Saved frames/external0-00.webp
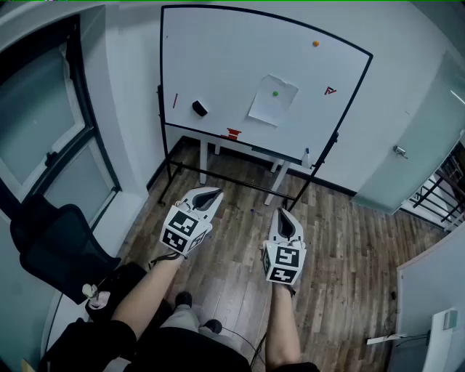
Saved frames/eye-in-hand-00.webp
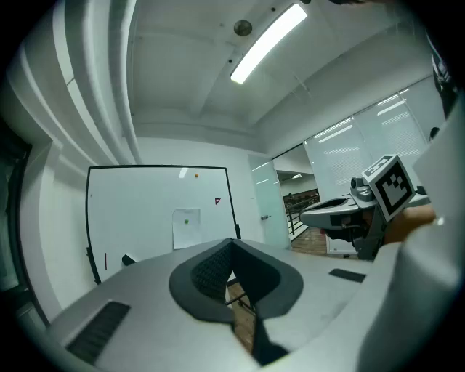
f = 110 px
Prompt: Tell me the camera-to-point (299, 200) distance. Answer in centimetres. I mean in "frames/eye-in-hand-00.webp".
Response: The camera is 282cm from point (299, 200).

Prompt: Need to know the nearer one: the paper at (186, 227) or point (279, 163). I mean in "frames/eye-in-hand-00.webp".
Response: Pretty sure it's the paper at (186, 227).

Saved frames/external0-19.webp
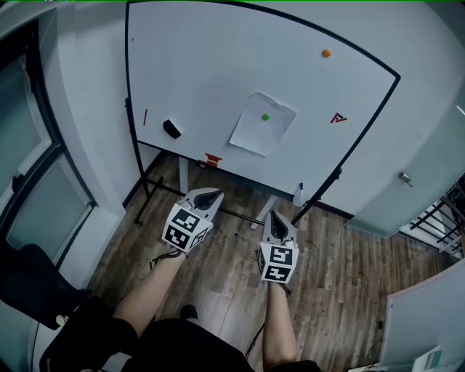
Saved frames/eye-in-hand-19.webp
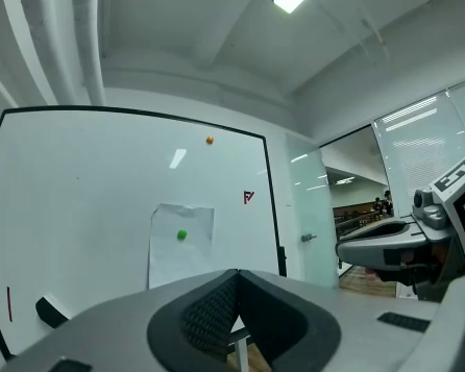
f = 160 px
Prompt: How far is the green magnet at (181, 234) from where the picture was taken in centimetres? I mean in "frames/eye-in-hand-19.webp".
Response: It's about 51cm away.

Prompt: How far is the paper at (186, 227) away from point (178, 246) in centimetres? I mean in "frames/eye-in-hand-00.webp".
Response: 15cm

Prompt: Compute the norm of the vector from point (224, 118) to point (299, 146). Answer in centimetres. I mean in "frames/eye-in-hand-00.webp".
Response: I'd say 197cm.

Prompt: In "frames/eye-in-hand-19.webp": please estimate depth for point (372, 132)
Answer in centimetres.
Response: Close to 179cm.

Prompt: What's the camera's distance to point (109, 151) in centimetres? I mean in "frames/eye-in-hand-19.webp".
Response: Maybe 45cm.

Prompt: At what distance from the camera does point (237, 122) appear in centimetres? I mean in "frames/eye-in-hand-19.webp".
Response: I'd say 174cm.

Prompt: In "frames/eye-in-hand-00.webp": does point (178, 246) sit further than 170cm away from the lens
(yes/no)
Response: No.

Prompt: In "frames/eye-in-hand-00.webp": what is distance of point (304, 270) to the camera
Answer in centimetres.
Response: The depth is 5cm.

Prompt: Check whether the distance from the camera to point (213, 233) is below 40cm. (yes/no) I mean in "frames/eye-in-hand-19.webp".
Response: No.

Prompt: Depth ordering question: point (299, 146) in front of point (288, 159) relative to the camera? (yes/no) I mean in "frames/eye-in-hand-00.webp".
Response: Yes.

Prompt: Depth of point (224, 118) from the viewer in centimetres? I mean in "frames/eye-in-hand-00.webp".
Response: It's about 252cm away.

